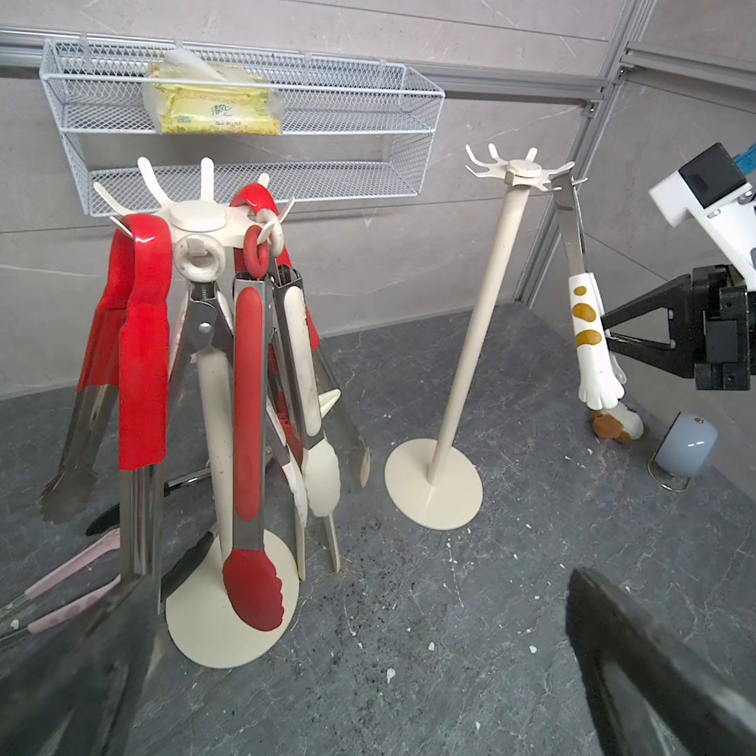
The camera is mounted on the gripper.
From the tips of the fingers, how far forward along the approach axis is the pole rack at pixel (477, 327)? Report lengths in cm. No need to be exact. 32 cm
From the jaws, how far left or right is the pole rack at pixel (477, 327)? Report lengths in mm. right: 116 mm
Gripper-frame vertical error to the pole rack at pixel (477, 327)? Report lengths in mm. down: 72 mm
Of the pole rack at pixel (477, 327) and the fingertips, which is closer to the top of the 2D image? the pole rack at pixel (477, 327)
